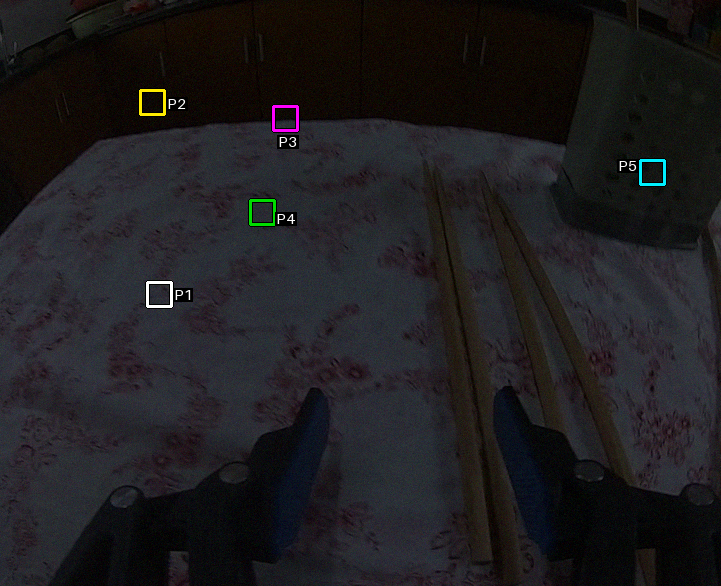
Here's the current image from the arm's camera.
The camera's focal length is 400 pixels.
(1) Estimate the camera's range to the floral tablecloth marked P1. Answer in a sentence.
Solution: The estimated depth of the floral tablecloth marked P1 from the camera is 20.4 cm.
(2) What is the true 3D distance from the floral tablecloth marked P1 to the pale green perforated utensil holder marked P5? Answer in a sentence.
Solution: The segment joining the floral tablecloth marked P1 and the pale green perforated utensil holder marked P5 has a length of 30.8 cm.
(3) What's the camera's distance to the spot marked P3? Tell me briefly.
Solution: The spot marked P3 sits 137.0 cm from the camera.
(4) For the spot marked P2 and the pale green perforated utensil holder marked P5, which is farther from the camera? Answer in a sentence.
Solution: Out of the spot marked P2 and the pale green perforated utensil holder marked P5, the one further from the camera is the spot marked P2.
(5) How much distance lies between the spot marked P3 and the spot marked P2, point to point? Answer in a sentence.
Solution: The spot marked P2 lies at a distance from the spot marked P3 of about 60.5 cm.
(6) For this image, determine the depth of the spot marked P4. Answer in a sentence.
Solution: The distance from the camera to the spot marked P4 is 25.4 cm.
